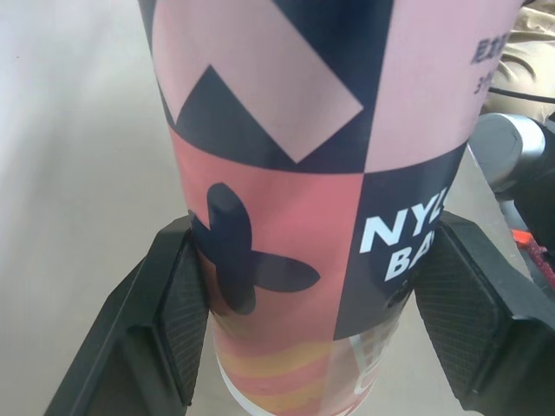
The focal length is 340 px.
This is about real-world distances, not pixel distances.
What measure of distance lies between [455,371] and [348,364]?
0.073 feet

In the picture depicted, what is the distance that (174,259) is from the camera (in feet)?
0.22

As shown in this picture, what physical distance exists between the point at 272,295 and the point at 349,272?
15 millimetres

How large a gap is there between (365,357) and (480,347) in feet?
0.09

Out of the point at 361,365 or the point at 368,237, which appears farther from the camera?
the point at 361,365

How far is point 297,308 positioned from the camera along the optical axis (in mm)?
65

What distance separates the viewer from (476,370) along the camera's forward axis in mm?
63

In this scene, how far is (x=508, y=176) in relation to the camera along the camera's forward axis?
1.138 feet

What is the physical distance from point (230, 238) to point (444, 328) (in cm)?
4.9

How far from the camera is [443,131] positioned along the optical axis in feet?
0.18

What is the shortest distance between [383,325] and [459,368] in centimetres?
1.6

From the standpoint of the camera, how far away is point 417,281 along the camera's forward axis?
0.264 feet

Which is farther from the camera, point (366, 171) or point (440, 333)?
point (440, 333)

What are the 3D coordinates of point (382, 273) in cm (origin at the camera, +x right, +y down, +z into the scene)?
(1.9, 1.2, 6.3)

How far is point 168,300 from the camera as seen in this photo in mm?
61

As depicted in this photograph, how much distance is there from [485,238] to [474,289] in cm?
1.3

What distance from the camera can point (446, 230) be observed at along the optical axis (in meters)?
0.07

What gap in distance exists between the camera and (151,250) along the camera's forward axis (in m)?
0.07

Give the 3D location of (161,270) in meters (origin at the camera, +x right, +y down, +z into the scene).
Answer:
(-0.022, 0.012, 0.065)

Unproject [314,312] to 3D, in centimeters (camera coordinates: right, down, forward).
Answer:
(0.7, 2.0, 6.5)
